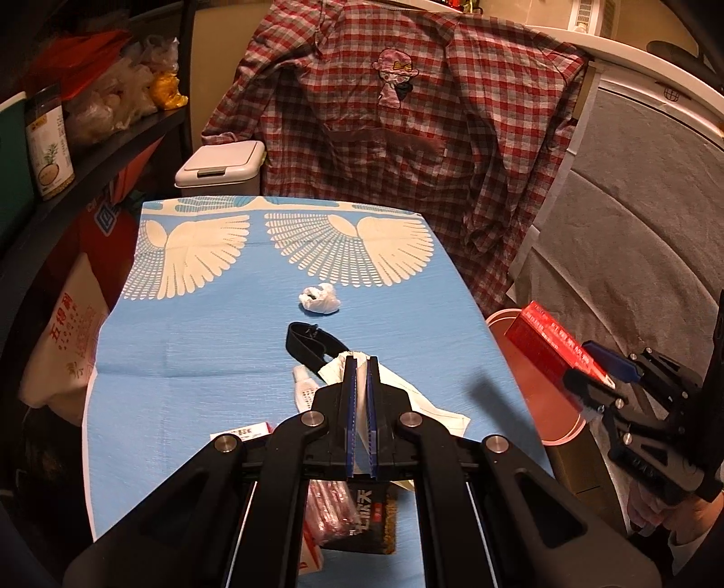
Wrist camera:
Suppose the right side of the image were blacked out. Would the part of the white lidded bin at (222,170) be hidden?
[A] yes
[B] no
Answer: B
Mirror this picture across its horizontal midline: is the box at (552,346) now left or right of centre?
[A] right
[B] left
Answer: A
